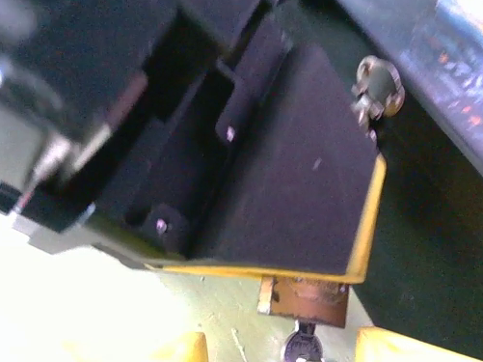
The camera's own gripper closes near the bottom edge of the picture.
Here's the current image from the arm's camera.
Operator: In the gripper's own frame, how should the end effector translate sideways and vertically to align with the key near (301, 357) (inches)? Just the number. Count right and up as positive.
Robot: (0.3, -0.8)
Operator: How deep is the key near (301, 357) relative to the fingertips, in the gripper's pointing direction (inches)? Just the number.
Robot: 0.6
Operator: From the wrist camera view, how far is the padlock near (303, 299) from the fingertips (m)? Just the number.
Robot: 0.019
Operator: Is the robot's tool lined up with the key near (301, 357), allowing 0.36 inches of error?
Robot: nope
